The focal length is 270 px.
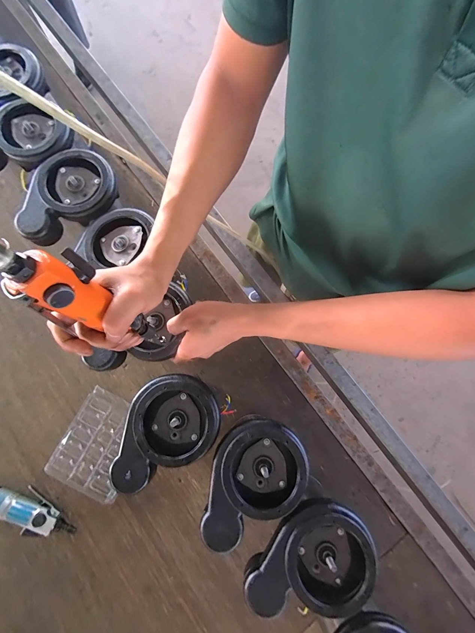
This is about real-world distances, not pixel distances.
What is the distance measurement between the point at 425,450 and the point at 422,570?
968 mm

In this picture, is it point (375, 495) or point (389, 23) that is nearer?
point (389, 23)

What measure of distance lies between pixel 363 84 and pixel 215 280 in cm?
41.1

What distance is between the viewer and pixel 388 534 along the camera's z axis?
0.51 metres

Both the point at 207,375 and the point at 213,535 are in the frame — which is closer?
the point at 213,535

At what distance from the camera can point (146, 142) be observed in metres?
0.65

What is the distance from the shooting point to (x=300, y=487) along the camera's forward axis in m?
0.34

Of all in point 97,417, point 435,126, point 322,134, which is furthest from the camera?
point 97,417

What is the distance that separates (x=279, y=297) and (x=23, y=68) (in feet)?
2.00

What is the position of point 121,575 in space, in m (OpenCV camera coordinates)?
(-0.207, 0.461, 0.477)

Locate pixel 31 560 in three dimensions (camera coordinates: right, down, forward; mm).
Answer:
(-363, 430, 474)

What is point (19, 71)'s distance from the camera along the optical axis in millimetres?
463

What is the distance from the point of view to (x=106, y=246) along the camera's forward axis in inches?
16.24

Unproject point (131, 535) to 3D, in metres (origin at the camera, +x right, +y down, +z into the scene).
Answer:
(-0.193, 0.400, 0.491)

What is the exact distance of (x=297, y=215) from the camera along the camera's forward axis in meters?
0.35

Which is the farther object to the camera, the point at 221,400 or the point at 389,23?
the point at 221,400

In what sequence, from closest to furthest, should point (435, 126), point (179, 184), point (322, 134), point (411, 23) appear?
point (411, 23) → point (435, 126) → point (322, 134) → point (179, 184)

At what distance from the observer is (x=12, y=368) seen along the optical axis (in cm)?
54.4

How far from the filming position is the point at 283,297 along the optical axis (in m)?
0.58

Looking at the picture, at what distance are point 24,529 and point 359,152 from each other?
0.76 meters

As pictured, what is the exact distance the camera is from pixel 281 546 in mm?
338

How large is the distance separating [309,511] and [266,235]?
44.5 centimetres

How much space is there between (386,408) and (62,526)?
1.35 meters
